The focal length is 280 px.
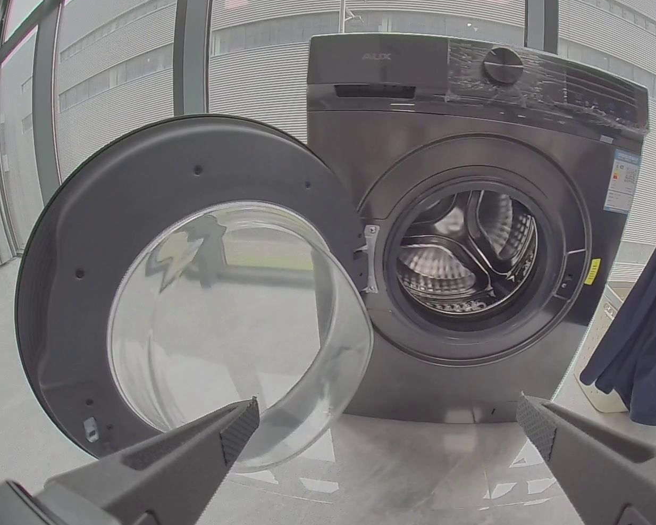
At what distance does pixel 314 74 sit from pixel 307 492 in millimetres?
798

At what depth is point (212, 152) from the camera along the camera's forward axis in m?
0.235

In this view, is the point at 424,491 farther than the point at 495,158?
Yes

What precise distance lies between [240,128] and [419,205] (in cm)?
28.6

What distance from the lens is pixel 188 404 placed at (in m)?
0.271

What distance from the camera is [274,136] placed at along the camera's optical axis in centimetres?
27.4

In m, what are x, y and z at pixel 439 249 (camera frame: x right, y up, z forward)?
(0.307, 0.036, 0.720)

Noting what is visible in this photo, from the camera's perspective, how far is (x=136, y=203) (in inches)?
8.01

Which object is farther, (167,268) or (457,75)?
(457,75)

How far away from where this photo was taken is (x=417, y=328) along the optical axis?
1.691ft

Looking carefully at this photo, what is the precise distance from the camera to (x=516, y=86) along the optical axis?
0.295m

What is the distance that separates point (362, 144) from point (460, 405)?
61.7 centimetres

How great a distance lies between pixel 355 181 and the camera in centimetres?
43.2

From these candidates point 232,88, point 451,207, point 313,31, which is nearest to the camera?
point 451,207

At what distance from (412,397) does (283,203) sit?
0.537 m

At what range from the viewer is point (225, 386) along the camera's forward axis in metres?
0.302

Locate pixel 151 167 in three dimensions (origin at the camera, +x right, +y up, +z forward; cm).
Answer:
(-14.5, 7.5, 20.3)

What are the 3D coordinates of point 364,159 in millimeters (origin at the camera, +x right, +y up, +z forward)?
(53, 161, 413)

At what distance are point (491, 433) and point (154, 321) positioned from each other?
77.4 cm

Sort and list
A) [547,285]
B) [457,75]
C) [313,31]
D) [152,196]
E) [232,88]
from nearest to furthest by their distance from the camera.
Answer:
[152,196] < [457,75] < [547,285] < [313,31] < [232,88]

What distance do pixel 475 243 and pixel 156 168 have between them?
2.389 ft

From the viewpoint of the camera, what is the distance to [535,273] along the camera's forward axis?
1.445 ft

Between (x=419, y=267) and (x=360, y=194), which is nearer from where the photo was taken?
(x=360, y=194)
